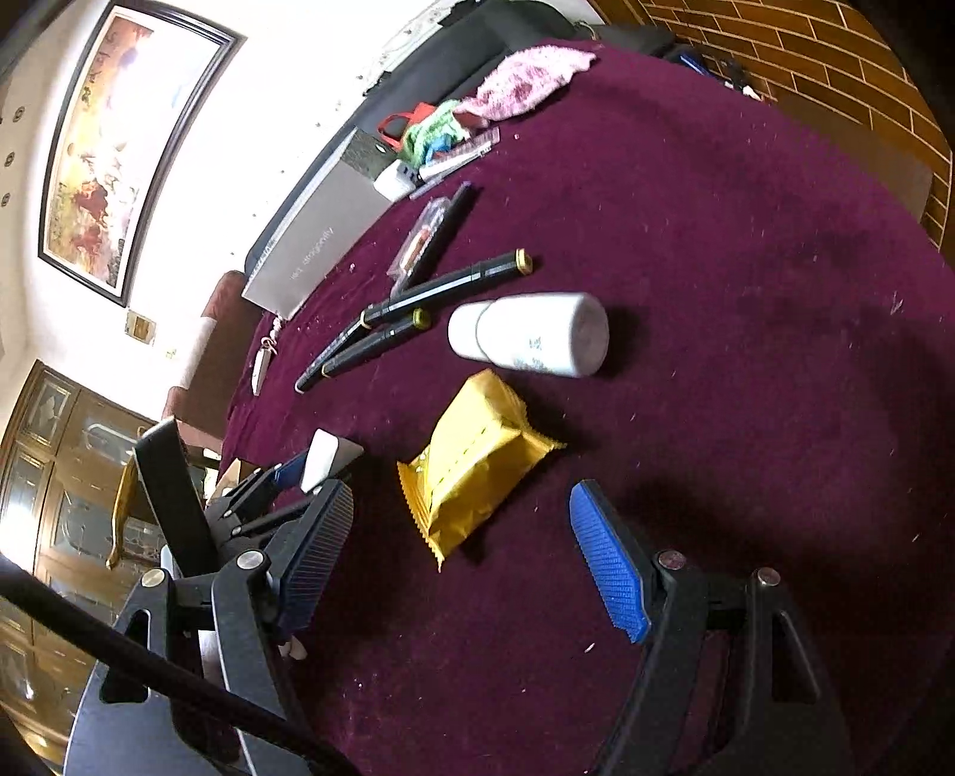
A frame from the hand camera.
In reality, the white pill bottle at pixel (x=529, y=335) is 0.034 meters wide.
Looking through the camera, the yellow snack packet at pixel (x=475, y=460) is about 0.147 meters away.
